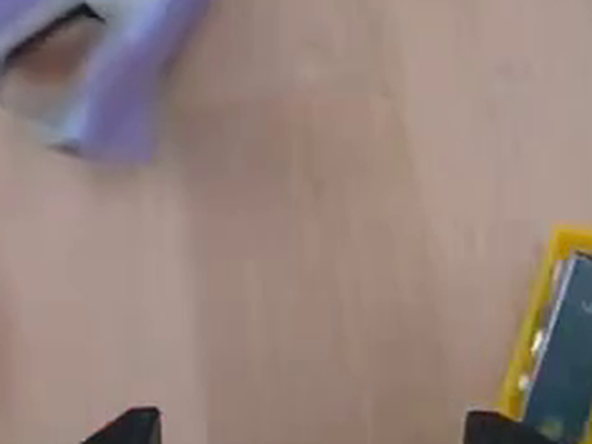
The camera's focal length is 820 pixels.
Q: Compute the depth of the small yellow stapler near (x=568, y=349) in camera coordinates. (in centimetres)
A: Approx. 14.4 cm
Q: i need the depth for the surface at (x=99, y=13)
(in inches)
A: Approx. 6.7 in
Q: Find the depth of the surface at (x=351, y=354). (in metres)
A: Approx. 0.154 m
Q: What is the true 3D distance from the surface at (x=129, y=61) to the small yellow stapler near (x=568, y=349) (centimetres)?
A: Approx. 9.8 cm
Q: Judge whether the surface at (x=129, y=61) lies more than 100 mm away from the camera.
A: Yes
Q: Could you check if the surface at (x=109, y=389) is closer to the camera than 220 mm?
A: Yes
